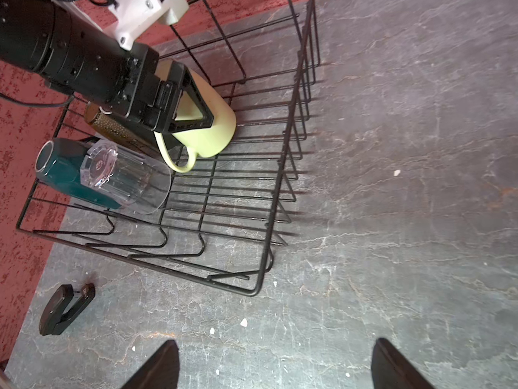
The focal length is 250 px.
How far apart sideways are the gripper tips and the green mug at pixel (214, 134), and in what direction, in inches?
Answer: Left: 3.2in
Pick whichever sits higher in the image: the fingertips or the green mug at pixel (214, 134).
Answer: The green mug at pixel (214, 134)
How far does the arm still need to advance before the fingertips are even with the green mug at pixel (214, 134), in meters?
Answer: About 0.293m
